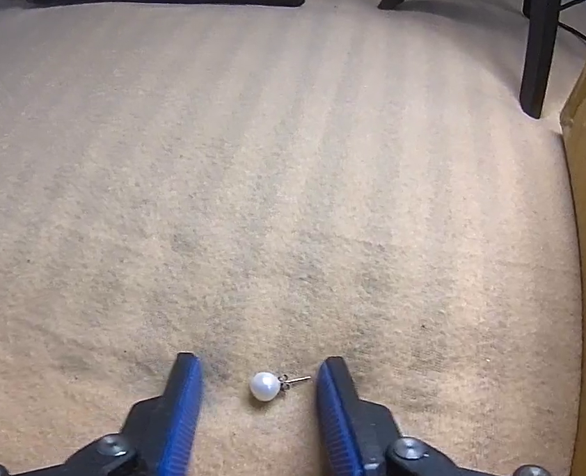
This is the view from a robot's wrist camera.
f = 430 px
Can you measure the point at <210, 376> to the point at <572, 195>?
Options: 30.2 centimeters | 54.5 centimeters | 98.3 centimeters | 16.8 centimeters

16.8 centimeters

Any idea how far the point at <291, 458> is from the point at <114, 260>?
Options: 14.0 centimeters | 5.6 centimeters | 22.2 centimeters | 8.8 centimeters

8.8 centimeters

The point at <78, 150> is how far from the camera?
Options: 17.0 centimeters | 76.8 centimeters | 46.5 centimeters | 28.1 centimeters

17.0 centimeters

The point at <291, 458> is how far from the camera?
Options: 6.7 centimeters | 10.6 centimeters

10.6 centimeters

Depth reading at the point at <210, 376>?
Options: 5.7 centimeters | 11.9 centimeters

11.9 centimeters

